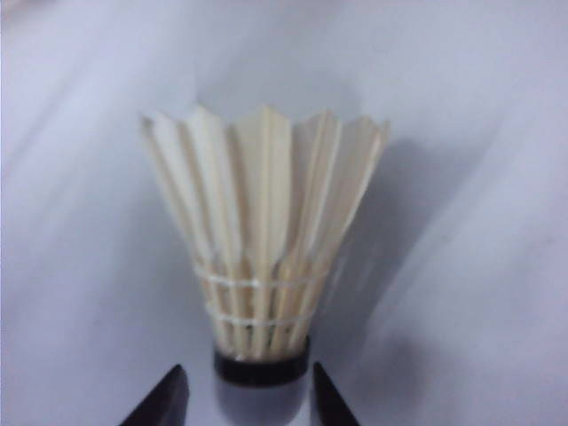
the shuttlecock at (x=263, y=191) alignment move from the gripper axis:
3 mm right / 40 mm up
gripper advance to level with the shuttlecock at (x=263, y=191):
15 mm
